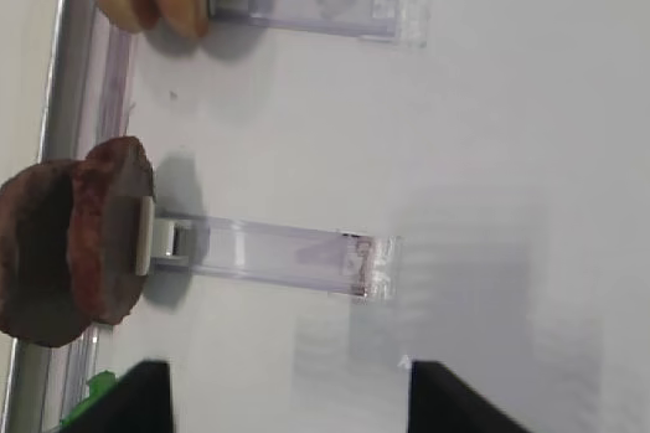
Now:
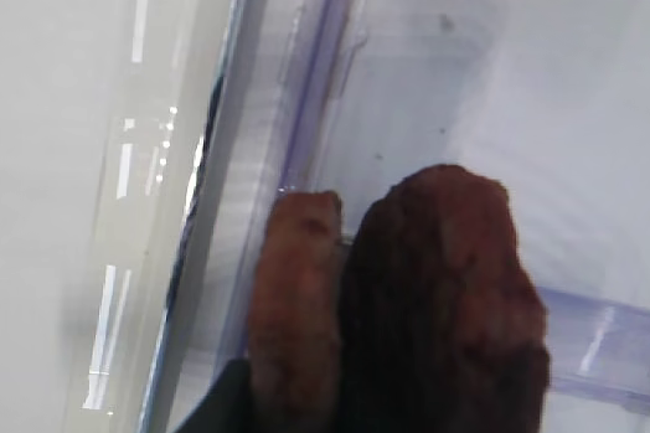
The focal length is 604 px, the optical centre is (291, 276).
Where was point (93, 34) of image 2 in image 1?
[2, 118]
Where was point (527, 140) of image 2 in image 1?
[229, 142]
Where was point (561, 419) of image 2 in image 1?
[290, 305]
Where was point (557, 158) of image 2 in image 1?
[248, 149]
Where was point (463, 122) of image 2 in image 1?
[191, 137]
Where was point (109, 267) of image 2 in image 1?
hidden
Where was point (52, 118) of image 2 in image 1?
out of view
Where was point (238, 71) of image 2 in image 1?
[71, 126]
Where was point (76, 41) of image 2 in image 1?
out of view
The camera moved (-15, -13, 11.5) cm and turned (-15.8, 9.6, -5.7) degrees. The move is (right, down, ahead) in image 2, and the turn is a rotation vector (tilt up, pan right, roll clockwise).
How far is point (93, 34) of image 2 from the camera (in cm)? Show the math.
Same point in image 1: (2, 118)
Lens distortion: small
Without the rotation = (2, 118) rotated by (15.8, -9.6, 5.7) degrees = (-156, -153)
Disparity in x = -156 - 93 = -249 px
Pixels from centre = -156 - 291 = -447 px
Depth = (focal length * move right - pixels from centre * move ahead) / disparity = (604 * (-15) - (-447) * 11.5) / (-249) = (-9060 - (-5140.5)) / (-249) = -3919.5 / (-249) = 15.7 cm
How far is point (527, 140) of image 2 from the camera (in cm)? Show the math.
Same point in image 1: (229, 142)
Lens distortion: small
Without the rotation = (229, 142) rotated by (15.8, -9.6, 5.7) degrees = (135, -70)
Disparity in x = 135 - 527 = -392 px
Pixels from centre = 135 - 291 = -156 px
Depth = (focal length * move right - pixels from centre * move ahead) / disparity = (604 * (-15) - (-156) * 11.5) / (-392) = (-9060 - (-1794)) / (-392) = -7266 / (-392) = 18.5 cm
